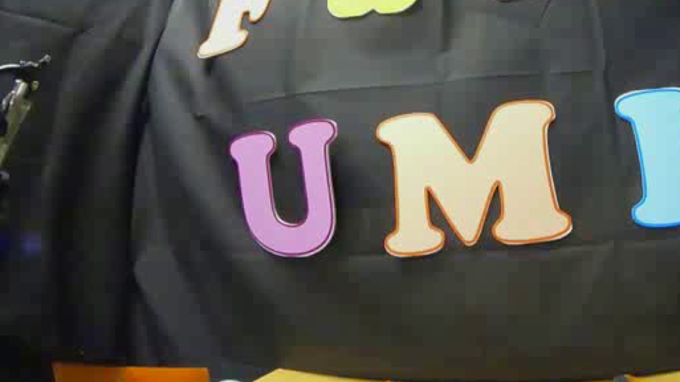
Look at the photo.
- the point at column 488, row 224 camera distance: 0.77 metres.
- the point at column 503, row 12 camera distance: 0.84 metres.
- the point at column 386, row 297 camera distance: 0.86 metres.
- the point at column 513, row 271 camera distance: 0.73 metres.
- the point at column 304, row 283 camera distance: 0.96 metres.
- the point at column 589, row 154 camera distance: 0.70 metres.
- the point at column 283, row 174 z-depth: 1.00 metres.
